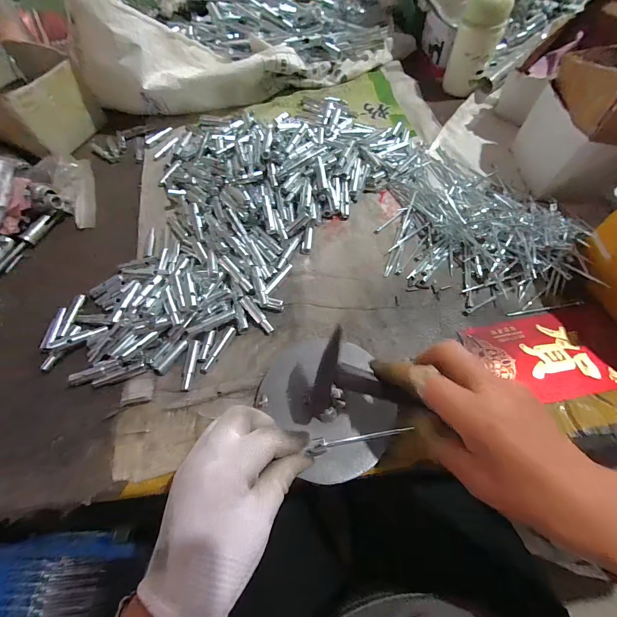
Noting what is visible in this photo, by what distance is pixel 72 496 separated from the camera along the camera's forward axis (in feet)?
0.914

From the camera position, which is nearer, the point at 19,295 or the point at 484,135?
the point at 19,295

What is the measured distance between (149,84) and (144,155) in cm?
9.9

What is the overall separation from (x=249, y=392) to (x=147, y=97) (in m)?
0.487

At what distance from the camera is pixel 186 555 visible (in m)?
0.201

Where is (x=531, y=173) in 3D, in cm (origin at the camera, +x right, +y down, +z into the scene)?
(32.3, -19.6, 42.8)

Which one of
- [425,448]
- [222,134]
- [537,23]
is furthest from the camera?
[537,23]

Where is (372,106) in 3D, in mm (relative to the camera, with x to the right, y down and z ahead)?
(116, -362, 534)

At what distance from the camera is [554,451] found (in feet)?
0.633

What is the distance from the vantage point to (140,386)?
0.324 meters

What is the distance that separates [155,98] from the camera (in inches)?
18.99

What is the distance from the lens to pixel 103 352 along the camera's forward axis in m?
0.324

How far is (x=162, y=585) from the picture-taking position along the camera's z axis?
20.0 centimetres

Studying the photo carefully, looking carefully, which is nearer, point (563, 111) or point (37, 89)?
point (563, 111)

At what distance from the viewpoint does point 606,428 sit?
0.915 ft

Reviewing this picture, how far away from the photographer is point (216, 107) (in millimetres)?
540

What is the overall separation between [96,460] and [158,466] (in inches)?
2.21

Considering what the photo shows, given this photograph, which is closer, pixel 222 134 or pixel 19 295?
pixel 19 295

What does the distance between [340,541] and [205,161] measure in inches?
22.41

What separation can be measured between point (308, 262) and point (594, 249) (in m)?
0.322

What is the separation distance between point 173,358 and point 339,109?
0.462 m

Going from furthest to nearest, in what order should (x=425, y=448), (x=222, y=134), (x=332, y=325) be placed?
1. (x=222, y=134)
2. (x=332, y=325)
3. (x=425, y=448)

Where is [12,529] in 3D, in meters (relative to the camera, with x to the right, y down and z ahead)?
(-0.410, 0.304, 0.468)
